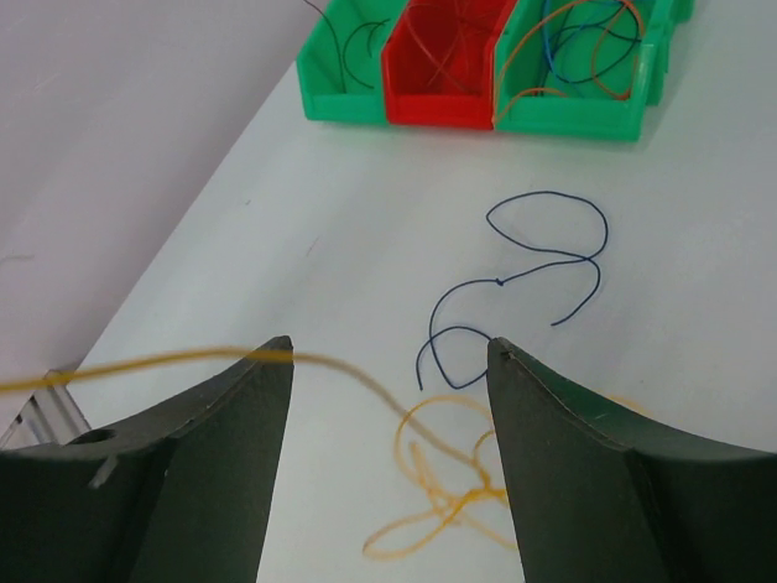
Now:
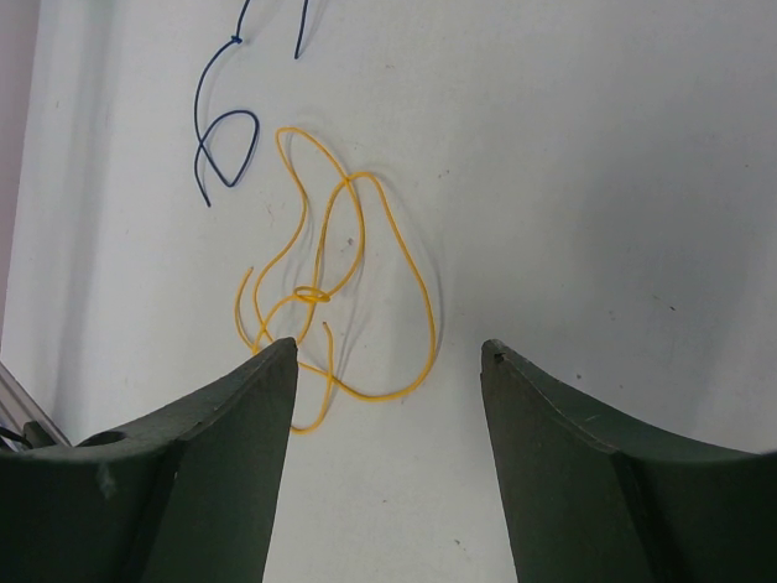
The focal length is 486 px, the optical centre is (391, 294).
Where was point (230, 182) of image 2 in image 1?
[456, 385]
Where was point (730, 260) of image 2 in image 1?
out of view
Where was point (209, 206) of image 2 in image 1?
[421, 389]
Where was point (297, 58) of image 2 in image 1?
[554, 326]
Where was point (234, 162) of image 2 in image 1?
[464, 371]
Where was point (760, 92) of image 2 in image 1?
out of view
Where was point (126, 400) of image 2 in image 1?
hidden
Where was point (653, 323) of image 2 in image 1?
out of view
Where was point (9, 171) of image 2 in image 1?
[161, 230]
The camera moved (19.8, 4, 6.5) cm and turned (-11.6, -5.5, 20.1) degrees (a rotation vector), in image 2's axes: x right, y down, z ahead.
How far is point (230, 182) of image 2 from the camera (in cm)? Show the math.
Match in image 1: (456, 385)
Lens distortion: small
Without the rotation = (456, 385) rotated by (11.6, 5.5, -20.1) degrees = (513, 252)
Parallax in x = 513 - 230 = 283 px
Pixels from centre = 513 - 391 = 122 px
Depth = (focal length * move right - pixels from centre * move ahead) / parallax = (486 * 19.8 - 122 * 6.5) / 283 = (9622.8 - 793) / 283 = 8829.8 / 283 = 31.2 cm
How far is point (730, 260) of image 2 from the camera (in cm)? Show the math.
Match in image 1: out of view, so can't triangulate
Estimated depth: about 14.7 cm
